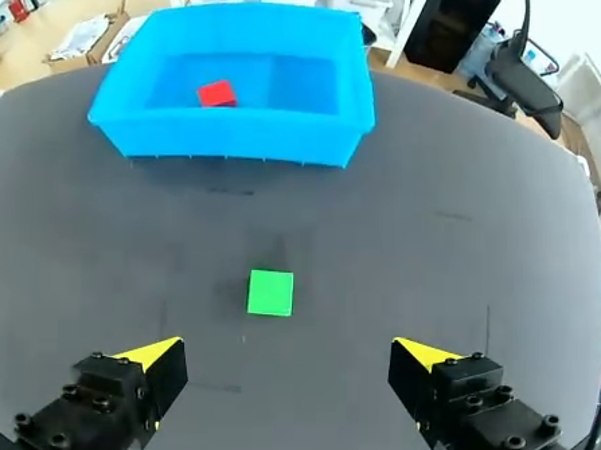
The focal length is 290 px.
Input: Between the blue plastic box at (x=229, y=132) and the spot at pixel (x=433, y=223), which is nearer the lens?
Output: blue plastic box at (x=229, y=132)
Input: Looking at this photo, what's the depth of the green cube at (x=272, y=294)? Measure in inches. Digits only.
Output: 7.3
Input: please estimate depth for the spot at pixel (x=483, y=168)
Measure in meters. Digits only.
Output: 0.276
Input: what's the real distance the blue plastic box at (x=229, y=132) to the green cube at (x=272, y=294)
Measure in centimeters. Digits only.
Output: 12.4
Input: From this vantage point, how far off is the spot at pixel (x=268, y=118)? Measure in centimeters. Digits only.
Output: 18.5
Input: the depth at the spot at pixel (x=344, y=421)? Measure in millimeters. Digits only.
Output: 185
